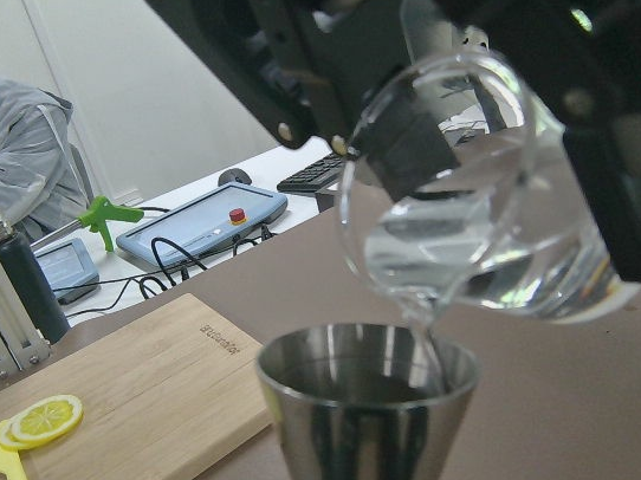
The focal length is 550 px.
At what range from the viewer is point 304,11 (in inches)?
4.65

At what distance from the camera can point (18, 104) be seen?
4.058 feet

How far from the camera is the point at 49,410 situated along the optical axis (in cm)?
47.4

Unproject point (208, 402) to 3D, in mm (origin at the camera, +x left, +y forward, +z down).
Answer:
(94, 457, 137)

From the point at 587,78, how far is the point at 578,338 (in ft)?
1.385

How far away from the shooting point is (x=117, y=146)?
251.4 centimetres

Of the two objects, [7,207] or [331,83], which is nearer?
[331,83]

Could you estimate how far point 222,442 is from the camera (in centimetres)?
41.8

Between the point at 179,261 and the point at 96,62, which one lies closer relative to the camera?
the point at 179,261

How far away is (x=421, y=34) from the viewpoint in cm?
11.8

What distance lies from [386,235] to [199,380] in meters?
0.403

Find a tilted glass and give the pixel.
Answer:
(454, 242)

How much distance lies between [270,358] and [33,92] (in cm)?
138.3

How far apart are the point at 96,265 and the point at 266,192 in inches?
14.34

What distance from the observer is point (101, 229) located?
1075mm

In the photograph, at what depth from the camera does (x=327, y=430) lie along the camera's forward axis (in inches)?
3.88

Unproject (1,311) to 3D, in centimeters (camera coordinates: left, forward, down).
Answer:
(32.5, 55.4, 7.3)

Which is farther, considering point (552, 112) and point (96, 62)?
point (96, 62)
